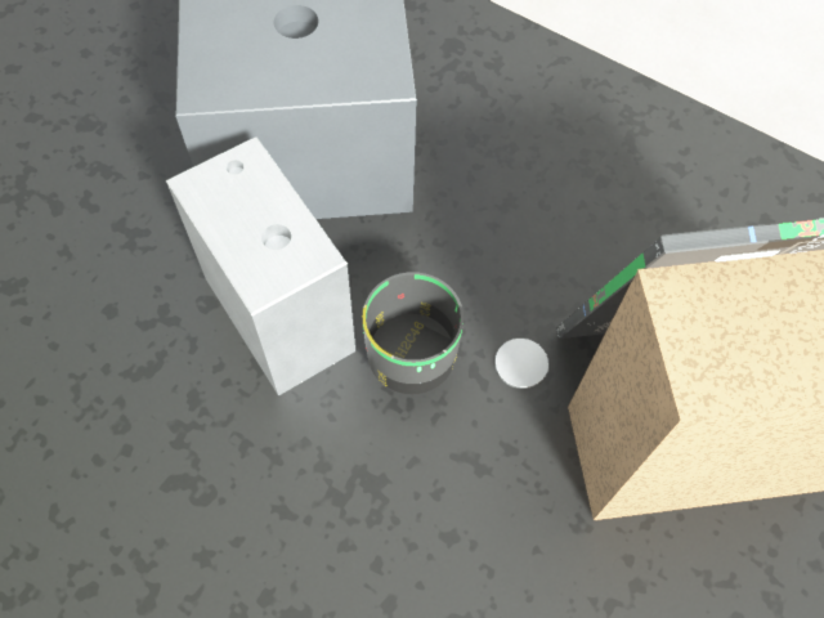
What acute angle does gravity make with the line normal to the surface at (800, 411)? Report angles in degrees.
89°
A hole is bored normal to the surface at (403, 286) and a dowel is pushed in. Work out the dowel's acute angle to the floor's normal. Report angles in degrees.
89°
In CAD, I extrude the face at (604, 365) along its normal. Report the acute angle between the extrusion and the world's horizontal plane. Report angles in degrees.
0°
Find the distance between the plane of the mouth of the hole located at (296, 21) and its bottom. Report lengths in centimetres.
1 cm
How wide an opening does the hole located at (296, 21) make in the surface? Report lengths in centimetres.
2 cm
